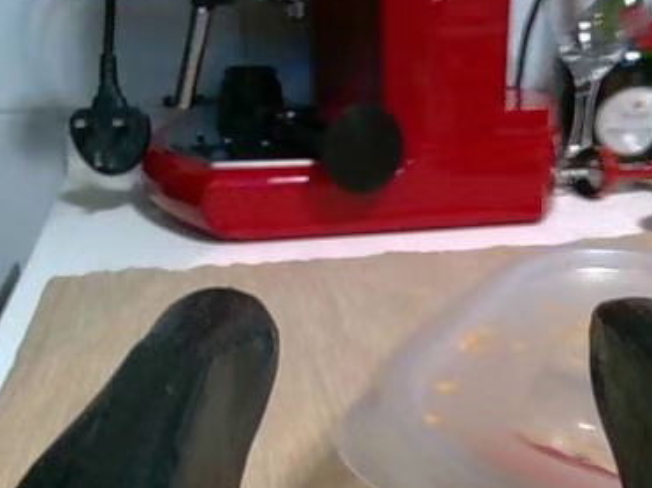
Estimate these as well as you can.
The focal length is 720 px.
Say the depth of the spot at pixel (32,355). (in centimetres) 29 cm
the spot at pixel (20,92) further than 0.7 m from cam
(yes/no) no
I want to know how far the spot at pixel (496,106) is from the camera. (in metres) 0.43 m
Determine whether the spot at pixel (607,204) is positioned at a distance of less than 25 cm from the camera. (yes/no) no
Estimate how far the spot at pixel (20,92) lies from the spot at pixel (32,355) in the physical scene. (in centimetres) 35 cm
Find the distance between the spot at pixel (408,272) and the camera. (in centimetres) 36 cm
